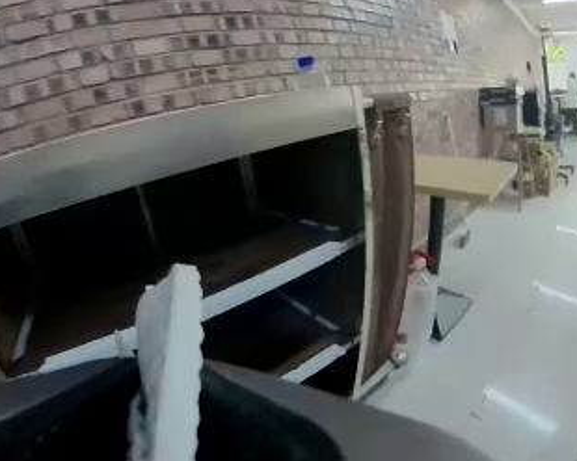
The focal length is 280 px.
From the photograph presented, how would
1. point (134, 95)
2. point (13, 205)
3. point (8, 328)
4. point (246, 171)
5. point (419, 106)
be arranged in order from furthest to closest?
point (419, 106) > point (246, 171) > point (134, 95) > point (8, 328) > point (13, 205)

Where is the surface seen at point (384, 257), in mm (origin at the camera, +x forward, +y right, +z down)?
(768, 248, 68)

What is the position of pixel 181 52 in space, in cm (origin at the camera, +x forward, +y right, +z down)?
(73.7, -28.9, -55.7)

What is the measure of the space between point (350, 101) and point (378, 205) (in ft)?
0.821

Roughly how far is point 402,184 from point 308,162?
0.253m

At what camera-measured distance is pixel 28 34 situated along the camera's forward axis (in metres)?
0.430

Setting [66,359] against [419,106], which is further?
[419,106]

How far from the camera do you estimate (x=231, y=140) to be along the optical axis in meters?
0.376

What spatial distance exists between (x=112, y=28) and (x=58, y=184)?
0.672 metres

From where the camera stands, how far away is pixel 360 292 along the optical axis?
0.718m

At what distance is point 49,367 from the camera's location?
0.289 m

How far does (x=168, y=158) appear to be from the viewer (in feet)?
1.057

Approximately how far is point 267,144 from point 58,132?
0.604 metres

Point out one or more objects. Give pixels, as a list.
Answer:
- slipper (172, 361)

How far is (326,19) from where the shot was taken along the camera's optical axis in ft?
3.579

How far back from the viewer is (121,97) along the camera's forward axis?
652 mm

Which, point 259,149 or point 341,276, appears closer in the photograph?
point 259,149

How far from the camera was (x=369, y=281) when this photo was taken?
2.305 feet
